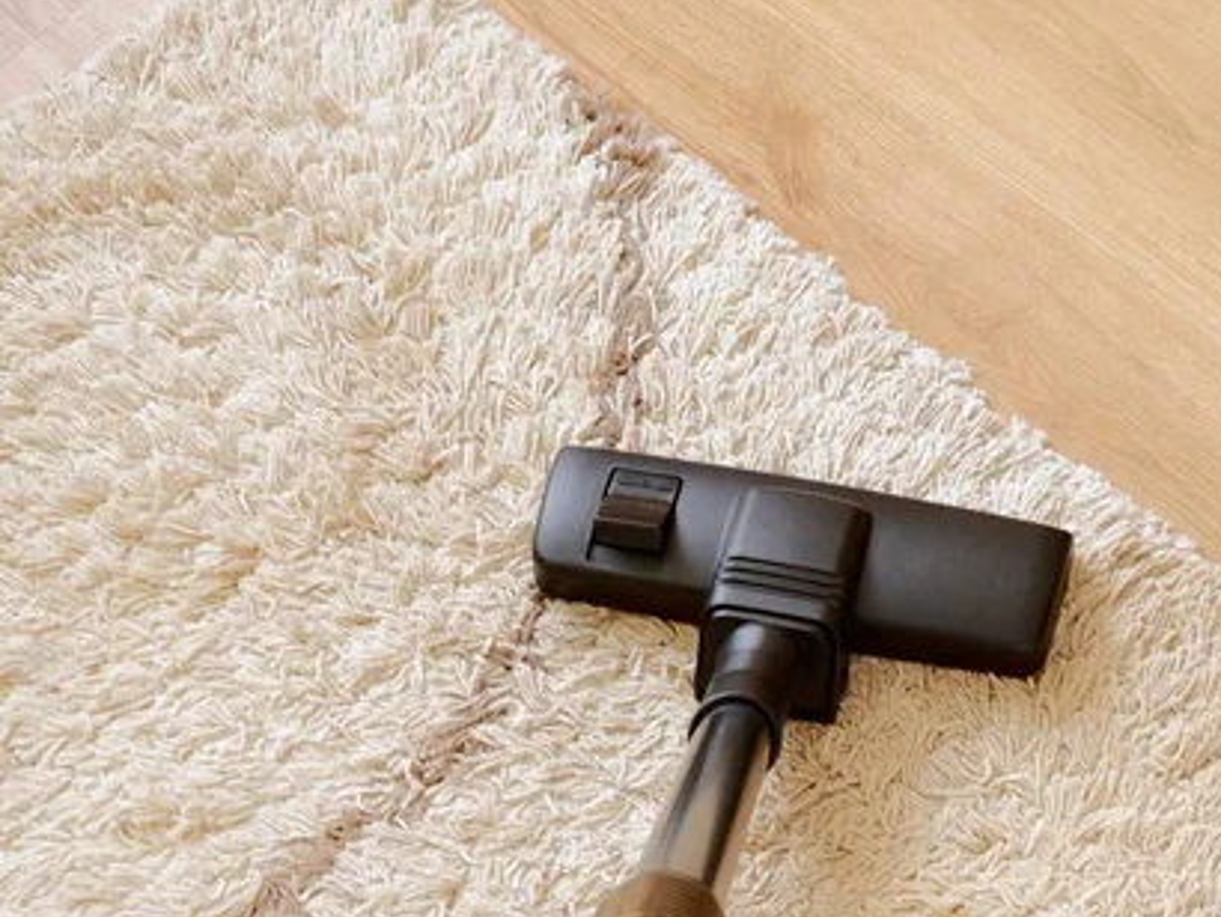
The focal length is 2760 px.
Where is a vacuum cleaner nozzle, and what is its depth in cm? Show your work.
Position in the image: (802, 567)
Endpoints: (540, 519), (1052, 608)
Size in pixels = sqrt((1052 - 540)^2 + (608 - 519)^2) = 520 px
Real size: about 26.5 cm
Distance = focal length * real size / size in pixels = 2760 * 26.5 / 520 = 140.7 cm
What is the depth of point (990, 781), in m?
1.420
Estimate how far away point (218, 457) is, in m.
1.494
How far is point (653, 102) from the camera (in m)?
1.616
